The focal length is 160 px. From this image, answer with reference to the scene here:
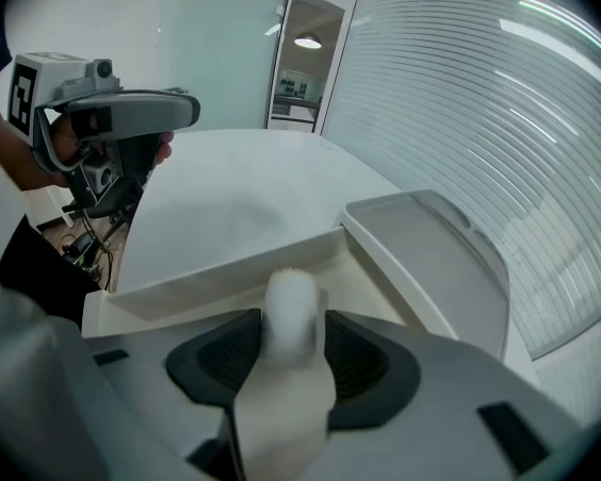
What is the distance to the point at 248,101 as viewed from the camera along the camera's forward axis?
1026mm

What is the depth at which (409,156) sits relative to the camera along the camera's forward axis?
1.257 feet

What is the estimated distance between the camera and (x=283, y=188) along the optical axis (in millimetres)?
285

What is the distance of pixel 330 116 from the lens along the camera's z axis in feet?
1.949

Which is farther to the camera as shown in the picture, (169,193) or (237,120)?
(237,120)

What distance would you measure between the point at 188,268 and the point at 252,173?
22.7cm

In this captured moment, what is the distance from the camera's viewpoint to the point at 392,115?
0.378 meters

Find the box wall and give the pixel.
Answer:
[223, 268]

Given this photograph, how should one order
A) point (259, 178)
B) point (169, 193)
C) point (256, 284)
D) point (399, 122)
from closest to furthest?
1. point (256, 284)
2. point (169, 193)
3. point (259, 178)
4. point (399, 122)

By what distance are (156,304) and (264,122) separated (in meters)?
1.612

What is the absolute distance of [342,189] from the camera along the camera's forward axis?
33.1cm

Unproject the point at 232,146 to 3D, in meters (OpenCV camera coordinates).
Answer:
(-0.189, -0.266, 0.388)

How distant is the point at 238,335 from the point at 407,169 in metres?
0.541

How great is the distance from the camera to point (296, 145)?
48.8cm

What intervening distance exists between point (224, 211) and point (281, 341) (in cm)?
18.9

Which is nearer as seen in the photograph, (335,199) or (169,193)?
(169,193)

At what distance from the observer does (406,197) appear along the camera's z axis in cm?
19.5

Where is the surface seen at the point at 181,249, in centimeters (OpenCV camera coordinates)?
(-13.7, 1.2, 15.9)
